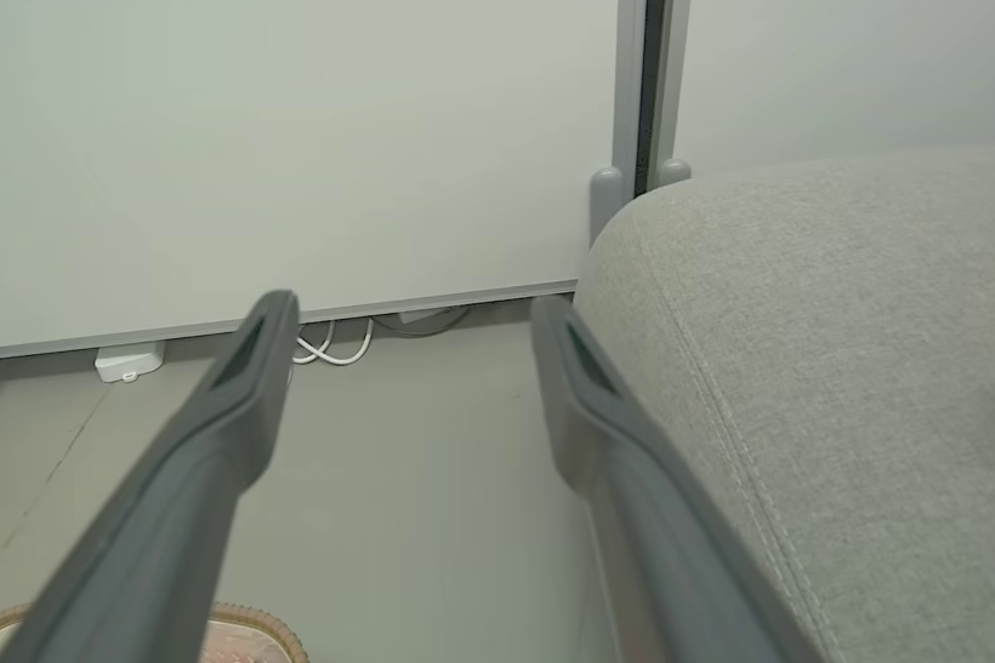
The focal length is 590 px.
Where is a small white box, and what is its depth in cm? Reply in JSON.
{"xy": [124, 361], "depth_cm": 89.4}
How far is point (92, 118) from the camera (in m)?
0.69
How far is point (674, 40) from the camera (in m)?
0.64
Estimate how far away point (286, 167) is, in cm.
72.2
